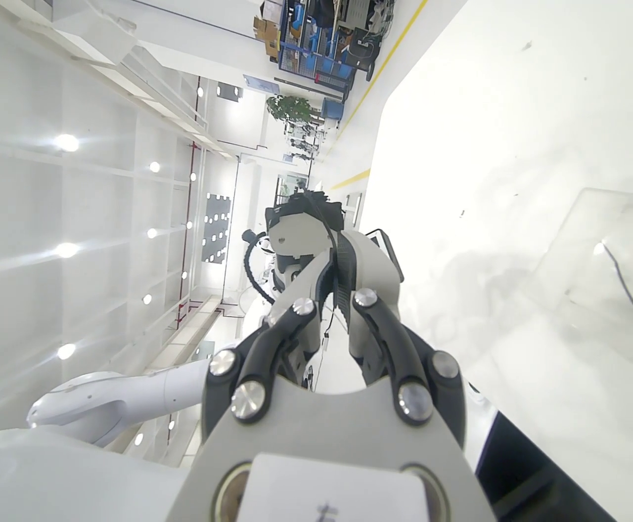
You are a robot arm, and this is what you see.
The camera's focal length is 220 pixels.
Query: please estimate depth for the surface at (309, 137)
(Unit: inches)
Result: The depth is 249.4 in.
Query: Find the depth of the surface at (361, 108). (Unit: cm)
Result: Maybe 369.2 cm.
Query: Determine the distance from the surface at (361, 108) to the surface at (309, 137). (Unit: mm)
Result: 3003 mm
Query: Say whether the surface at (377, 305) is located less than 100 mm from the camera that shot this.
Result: yep
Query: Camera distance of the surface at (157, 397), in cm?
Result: The camera is 45.5 cm from the surface at (157, 397).
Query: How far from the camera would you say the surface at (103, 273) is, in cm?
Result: It's about 460.6 cm away.
